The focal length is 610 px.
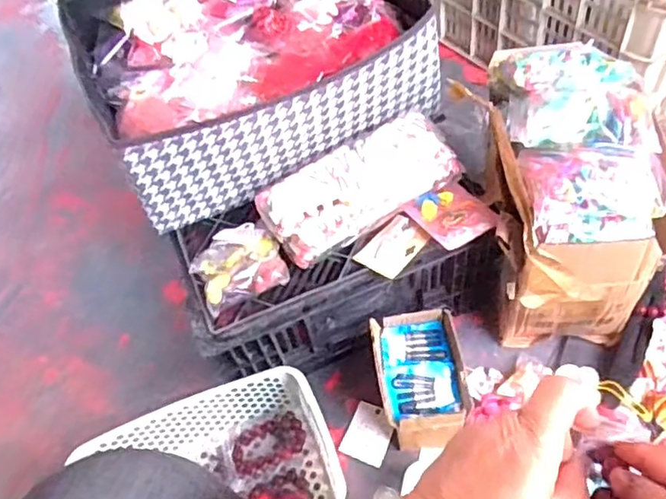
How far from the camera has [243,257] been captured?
0.70m

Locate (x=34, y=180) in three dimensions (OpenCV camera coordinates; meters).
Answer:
(-0.535, -0.124, 1.129)

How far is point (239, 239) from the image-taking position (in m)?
0.72

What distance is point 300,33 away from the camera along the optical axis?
28.26 inches

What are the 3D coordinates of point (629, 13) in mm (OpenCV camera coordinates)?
(421, -336, 835)

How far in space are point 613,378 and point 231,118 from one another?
0.57 m

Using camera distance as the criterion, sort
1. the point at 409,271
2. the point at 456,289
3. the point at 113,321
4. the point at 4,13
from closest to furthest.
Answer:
1. the point at 409,271
2. the point at 456,289
3. the point at 113,321
4. the point at 4,13

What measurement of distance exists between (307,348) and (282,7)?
423mm

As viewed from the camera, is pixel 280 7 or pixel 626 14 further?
pixel 626 14

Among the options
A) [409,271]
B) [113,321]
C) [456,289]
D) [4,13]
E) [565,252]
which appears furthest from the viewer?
[4,13]

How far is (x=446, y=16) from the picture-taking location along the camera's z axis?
115.8 cm

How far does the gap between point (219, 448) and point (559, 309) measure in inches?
18.05

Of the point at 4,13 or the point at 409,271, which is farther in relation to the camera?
the point at 4,13

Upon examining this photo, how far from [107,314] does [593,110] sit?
29.15 inches

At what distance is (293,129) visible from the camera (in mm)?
681

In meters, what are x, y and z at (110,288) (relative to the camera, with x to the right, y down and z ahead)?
(-0.347, 0.061, 0.977)

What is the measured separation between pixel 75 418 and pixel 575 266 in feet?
2.25

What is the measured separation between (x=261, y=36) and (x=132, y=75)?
0.16 metres

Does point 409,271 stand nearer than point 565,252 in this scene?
No

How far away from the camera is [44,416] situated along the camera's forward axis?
2.851ft

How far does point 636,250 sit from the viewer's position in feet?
2.03

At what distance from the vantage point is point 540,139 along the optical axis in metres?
0.63

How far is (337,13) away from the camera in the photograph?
73.3 centimetres
